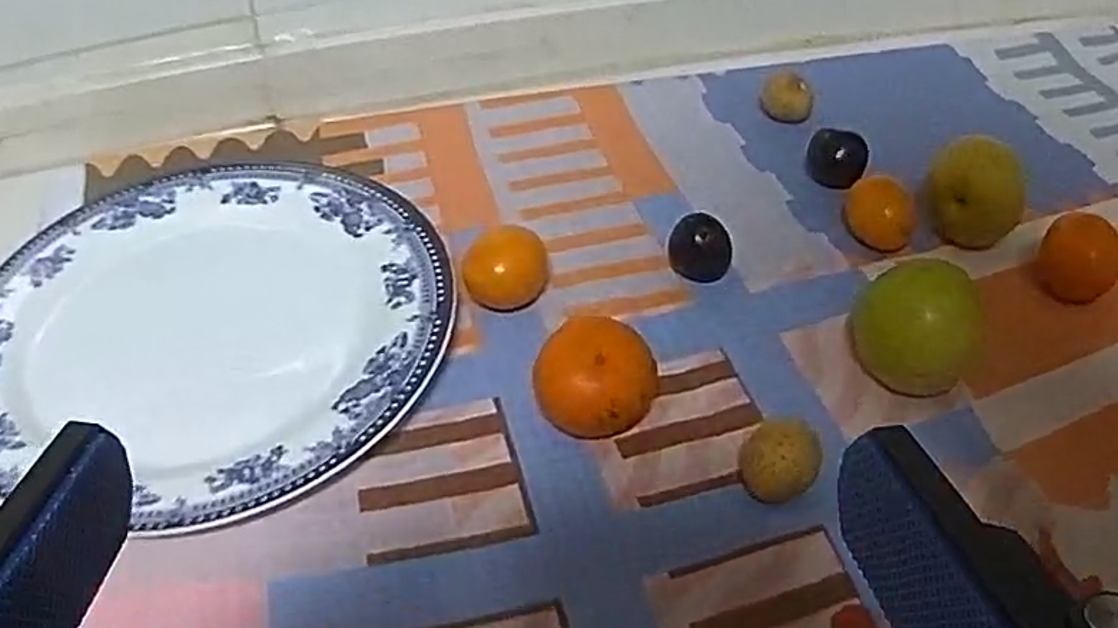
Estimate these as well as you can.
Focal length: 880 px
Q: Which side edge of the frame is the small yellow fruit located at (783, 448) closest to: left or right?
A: right
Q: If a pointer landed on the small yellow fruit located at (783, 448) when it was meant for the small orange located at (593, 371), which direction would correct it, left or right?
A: left
